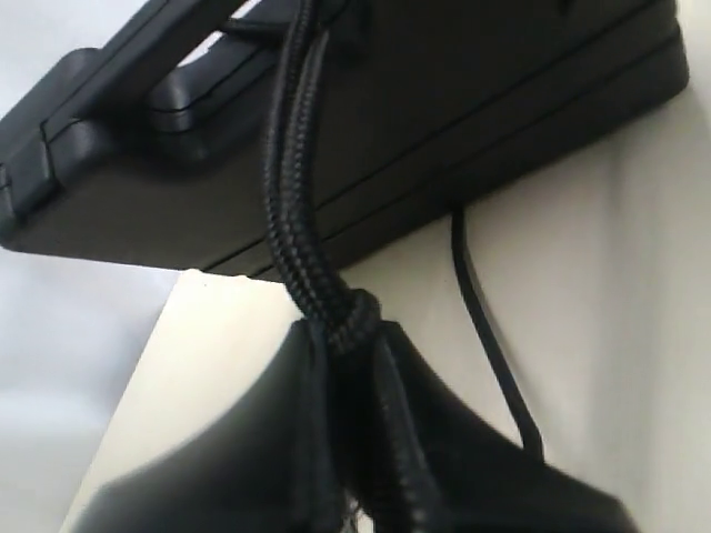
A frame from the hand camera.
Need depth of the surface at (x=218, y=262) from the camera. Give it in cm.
30.8 cm
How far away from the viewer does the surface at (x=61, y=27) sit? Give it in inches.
19.4 in
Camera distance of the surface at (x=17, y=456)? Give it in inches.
17.0 in
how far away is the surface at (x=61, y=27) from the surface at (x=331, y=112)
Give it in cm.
39.3 cm
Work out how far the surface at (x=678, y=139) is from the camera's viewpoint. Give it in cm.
26.9 cm
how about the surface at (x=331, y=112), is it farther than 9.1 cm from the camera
Yes
